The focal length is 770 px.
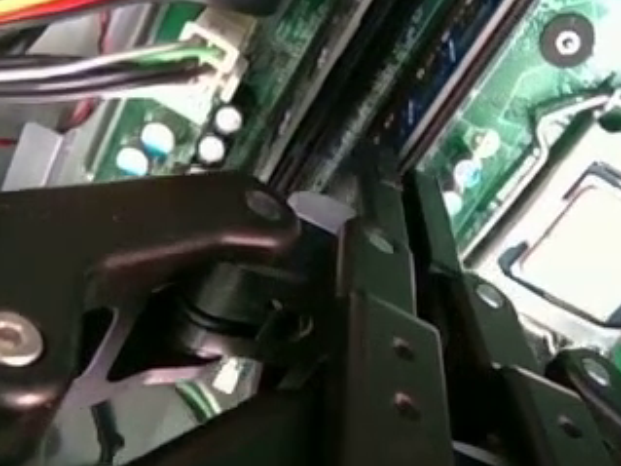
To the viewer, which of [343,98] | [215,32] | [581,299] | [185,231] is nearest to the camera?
[185,231]

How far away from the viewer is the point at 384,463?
3.02 inches

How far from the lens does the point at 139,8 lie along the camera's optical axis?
176 mm

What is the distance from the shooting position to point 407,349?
0.097 meters

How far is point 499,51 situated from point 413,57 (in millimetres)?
19

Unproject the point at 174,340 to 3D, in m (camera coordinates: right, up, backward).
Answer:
(-0.020, -0.016, -0.114)

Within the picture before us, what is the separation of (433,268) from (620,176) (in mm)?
69

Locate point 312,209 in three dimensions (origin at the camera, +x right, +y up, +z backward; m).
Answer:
(0.000, 0.004, -0.136)

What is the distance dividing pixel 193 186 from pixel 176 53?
0.150 feet

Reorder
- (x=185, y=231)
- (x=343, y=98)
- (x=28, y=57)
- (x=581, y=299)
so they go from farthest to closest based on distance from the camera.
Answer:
(x=581, y=299) → (x=343, y=98) → (x=28, y=57) → (x=185, y=231)

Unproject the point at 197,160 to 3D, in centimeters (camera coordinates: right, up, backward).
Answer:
(-2.6, 1.7, -18.3)

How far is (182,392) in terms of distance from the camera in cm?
23.5

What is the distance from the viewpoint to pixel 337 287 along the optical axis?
0.111m

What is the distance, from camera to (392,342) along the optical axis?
9.7 cm

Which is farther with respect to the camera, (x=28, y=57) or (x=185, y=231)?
(x=28, y=57)

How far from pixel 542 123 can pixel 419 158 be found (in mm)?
29

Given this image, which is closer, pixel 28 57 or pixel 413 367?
pixel 413 367

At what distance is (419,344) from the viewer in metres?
0.100

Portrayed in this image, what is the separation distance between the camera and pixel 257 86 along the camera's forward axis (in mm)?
175

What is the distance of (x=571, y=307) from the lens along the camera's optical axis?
0.650ft

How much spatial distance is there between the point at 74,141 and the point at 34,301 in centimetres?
13.2

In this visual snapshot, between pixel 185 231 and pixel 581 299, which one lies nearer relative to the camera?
pixel 185 231

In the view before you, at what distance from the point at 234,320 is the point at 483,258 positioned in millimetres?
96
